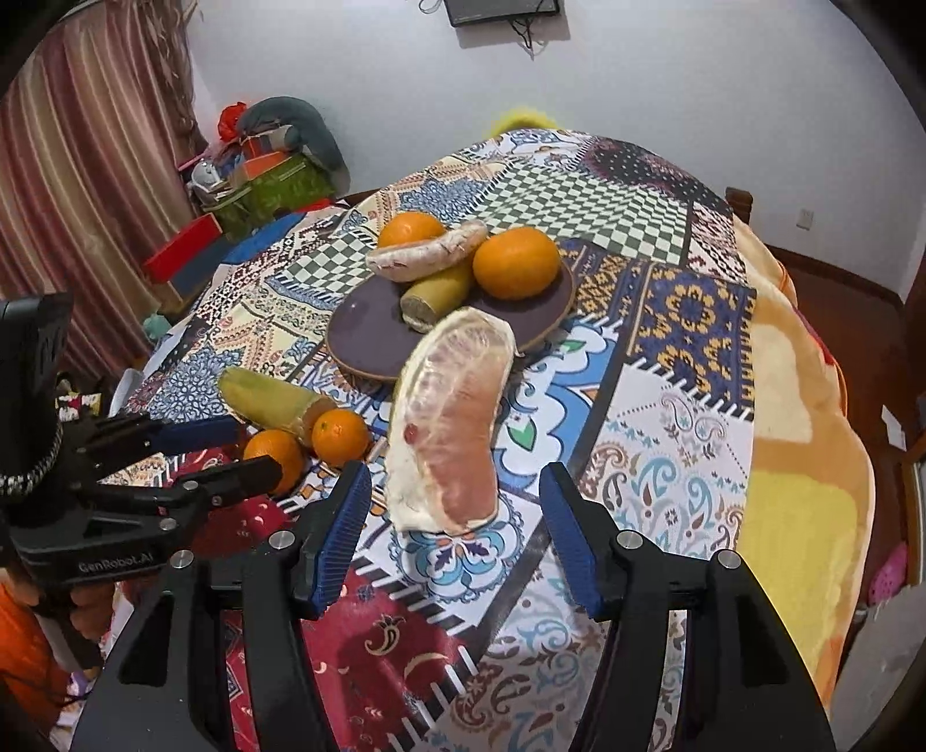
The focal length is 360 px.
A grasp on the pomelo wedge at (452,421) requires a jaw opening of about 5.1cm.
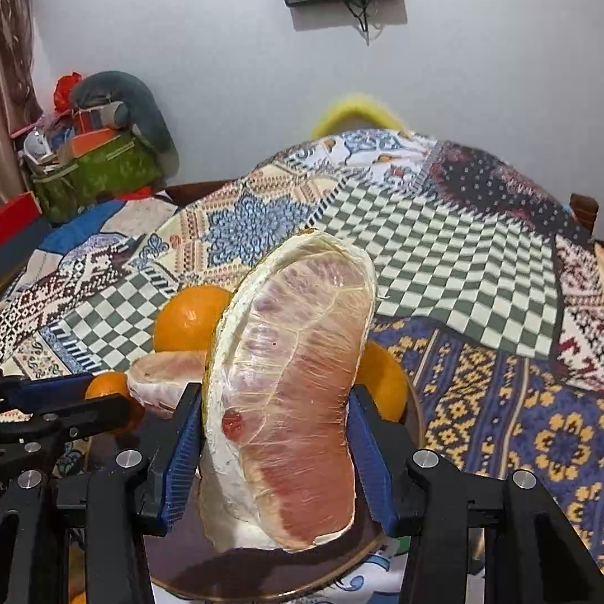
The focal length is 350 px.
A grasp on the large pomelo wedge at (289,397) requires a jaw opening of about 4.7cm.
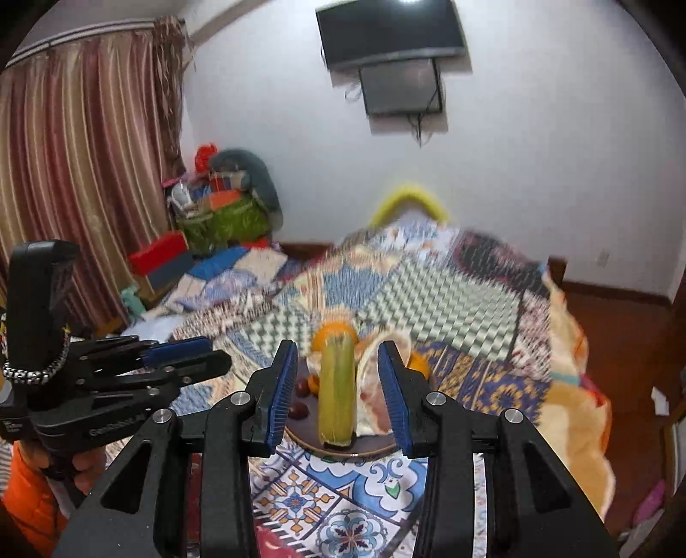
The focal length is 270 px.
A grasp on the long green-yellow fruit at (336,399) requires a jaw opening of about 3.5cm.
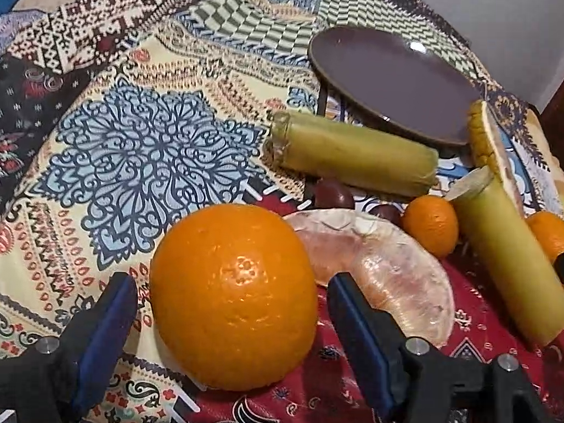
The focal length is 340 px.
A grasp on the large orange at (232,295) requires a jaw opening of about 5.3cm.
